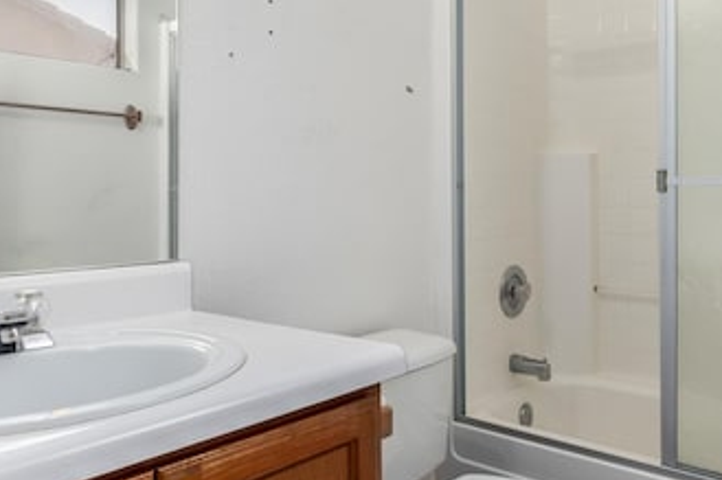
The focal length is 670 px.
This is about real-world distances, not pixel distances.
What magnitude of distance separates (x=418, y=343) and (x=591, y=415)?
1105mm

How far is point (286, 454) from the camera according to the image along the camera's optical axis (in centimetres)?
83

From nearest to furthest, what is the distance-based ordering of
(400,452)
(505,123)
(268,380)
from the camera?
1. (268,380)
2. (400,452)
3. (505,123)

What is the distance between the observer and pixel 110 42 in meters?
1.29

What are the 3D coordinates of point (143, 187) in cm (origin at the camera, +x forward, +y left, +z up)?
(132, 41, 11)

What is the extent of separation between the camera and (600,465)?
167cm

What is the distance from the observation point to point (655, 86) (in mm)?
2275

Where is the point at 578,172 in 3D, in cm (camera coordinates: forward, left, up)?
(243, -83, 26)

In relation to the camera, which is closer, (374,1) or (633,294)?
(374,1)

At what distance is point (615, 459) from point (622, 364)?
33.8 inches

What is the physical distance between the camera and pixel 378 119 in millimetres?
1792

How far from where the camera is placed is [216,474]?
29.9 inches

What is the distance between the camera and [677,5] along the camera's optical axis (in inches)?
59.3

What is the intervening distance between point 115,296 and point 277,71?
608mm

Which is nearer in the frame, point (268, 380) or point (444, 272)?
point (268, 380)

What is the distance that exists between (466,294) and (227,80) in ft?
3.38

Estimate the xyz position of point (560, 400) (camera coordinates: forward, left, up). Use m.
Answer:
(2.40, -0.73, -0.58)

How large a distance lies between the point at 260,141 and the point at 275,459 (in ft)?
2.74

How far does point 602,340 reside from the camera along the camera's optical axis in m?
2.49

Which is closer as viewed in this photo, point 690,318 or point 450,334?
point 690,318

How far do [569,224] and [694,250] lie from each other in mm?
920

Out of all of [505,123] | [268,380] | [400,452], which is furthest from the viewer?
[505,123]

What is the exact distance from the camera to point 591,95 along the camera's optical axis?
2.46 m
